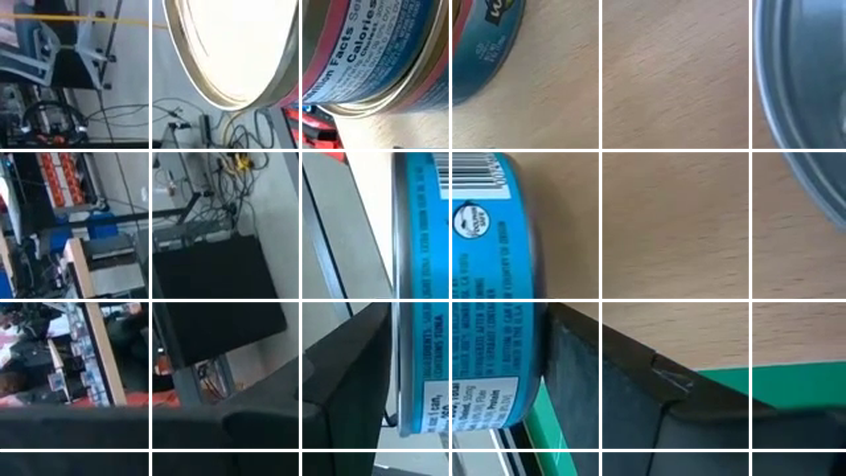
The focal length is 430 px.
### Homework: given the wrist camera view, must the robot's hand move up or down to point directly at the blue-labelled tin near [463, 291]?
up

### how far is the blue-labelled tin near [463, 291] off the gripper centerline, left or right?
left by 0.002 m

